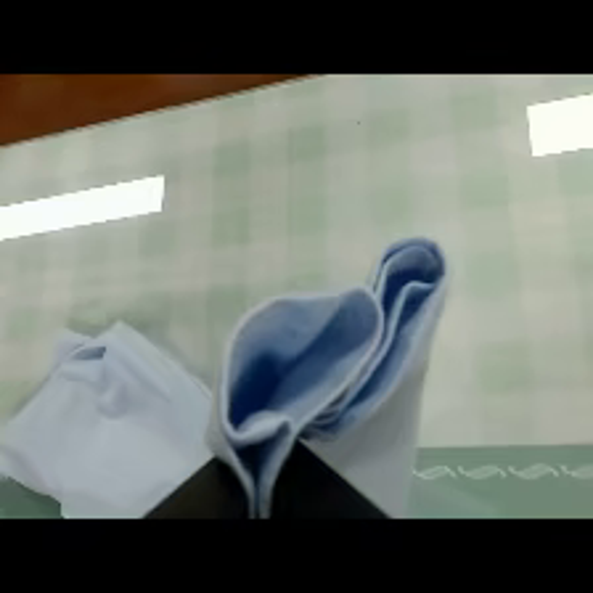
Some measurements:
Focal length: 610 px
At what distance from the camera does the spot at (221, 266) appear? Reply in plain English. The spot at (221, 266) lies at roughly 58.1 cm from the camera.
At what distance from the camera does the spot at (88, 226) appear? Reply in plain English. The spot at (88, 226) lies at roughly 65.0 cm from the camera.
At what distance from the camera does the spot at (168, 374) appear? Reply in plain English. The spot at (168, 374) lies at roughly 54.6 cm from the camera.
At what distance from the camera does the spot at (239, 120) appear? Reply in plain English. The spot at (239, 120) lies at roughly 62.8 cm from the camera.
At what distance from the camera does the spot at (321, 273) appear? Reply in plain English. The spot at (321, 273) lies at roughly 54.3 cm from the camera.
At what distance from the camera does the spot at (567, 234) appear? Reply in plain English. The spot at (567, 234) lies at roughly 48.3 cm from the camera.
